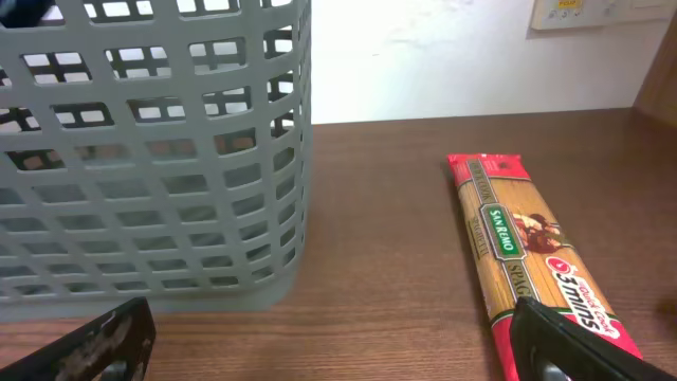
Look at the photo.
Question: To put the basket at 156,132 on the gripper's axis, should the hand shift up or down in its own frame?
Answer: Up

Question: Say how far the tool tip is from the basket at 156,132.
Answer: About 0.135 m

